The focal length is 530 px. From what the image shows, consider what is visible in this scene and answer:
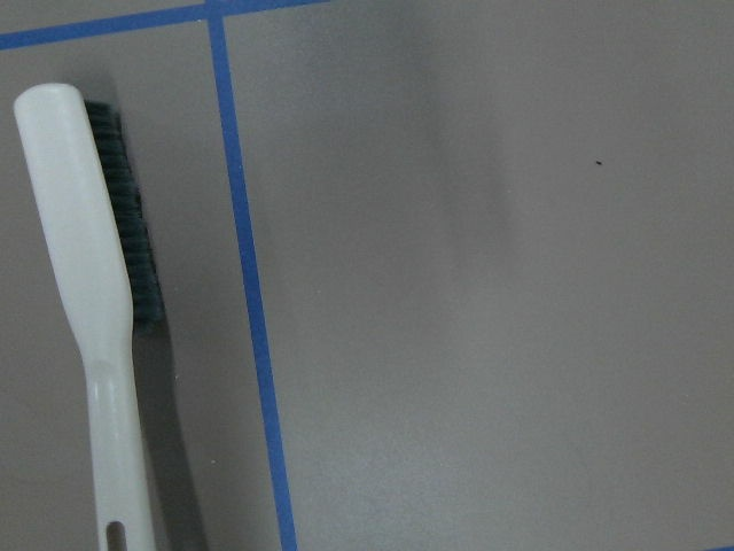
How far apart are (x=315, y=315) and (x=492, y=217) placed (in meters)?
0.131

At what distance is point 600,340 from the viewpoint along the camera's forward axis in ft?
1.130

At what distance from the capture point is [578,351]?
34.4 cm

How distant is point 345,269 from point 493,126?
0.437 ft

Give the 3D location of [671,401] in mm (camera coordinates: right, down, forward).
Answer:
(197, 83, 345)

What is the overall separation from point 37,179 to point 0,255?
0.088m

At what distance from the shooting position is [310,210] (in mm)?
344

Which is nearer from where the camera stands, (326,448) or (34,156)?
(34,156)

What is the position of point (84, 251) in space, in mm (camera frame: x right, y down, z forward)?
(-154, -12, 288)

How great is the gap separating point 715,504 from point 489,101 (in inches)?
11.86

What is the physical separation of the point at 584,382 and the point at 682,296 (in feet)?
0.280

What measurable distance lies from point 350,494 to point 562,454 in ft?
0.460

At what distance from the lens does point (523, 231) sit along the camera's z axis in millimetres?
344

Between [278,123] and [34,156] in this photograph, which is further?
[278,123]

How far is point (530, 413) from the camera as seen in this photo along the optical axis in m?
0.344

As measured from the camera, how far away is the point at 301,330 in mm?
344

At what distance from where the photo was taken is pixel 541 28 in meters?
0.344

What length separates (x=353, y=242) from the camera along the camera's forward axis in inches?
13.54

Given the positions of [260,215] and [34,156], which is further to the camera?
[260,215]

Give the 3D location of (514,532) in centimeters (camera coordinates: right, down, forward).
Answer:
(9.5, 16.8, 34.4)

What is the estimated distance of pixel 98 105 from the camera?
32.8 centimetres
